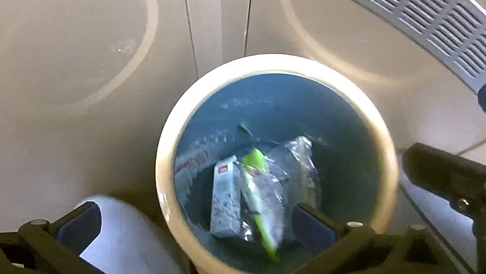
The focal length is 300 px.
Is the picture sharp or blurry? It is somewhat soft and blurry, so fine details and small print are hard to make out.
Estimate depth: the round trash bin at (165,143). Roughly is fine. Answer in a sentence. The z-distance from the camera to the round trash bin at (165,143) is 355mm.
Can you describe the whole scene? A round container with a pale rim and a bluish inside stands against smooth, shiny grey-beige panels. Inside it are a small white box, crumpled clear plastic and something bright green. Dark gripper parts show along the bottom and right, and a slotted grey strip crosses the top right corner.
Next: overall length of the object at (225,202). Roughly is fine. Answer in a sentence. At full length, the object at (225,202) measures close to 133mm.
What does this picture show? It shows a view down into a round bin with a light rim, holding a small white box, clear plastic wrapping and a bright green item, with dark gripper parts at the edges.
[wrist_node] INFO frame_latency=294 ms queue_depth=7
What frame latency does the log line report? 294 ms
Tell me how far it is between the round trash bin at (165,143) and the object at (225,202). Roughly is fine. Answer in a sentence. The Euclidean distance from the round trash bin at (165,143) to the object at (225,202) measures 187mm.
